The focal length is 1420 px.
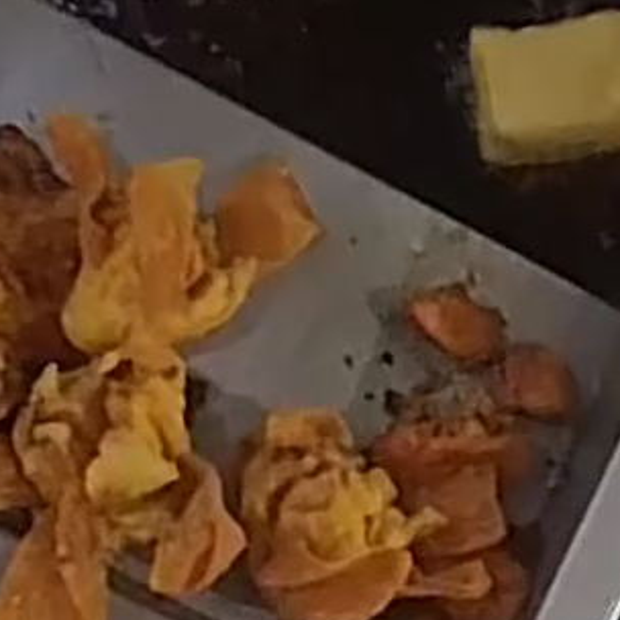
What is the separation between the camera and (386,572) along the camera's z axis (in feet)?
1.75

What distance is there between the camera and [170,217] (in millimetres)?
544

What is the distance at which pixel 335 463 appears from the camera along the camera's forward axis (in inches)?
22.82

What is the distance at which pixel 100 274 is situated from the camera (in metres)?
0.57

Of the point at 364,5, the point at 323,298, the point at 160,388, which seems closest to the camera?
the point at 160,388

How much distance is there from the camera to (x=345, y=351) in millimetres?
613

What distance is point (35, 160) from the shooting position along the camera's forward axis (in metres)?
0.61

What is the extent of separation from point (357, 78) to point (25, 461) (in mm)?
263

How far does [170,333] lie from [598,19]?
0.27 metres

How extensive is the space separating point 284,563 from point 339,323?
123 mm

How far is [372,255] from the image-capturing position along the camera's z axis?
623mm

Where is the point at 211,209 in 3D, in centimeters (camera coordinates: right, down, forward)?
(-4.2, -4.3, 60.8)

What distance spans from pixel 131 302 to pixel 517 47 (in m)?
0.23

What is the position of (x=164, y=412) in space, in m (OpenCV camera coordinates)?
(-0.057, 0.040, 0.555)

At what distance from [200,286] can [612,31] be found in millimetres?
252

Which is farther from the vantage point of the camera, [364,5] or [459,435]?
[364,5]

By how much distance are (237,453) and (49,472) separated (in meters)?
0.08

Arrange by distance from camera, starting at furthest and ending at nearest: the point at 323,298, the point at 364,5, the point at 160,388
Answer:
the point at 364,5 → the point at 323,298 → the point at 160,388

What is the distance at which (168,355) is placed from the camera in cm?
56.0

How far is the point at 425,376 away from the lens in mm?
620

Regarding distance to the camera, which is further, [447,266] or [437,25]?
[437,25]

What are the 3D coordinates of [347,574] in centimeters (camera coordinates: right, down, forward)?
(1.4, 9.9, 53.3)
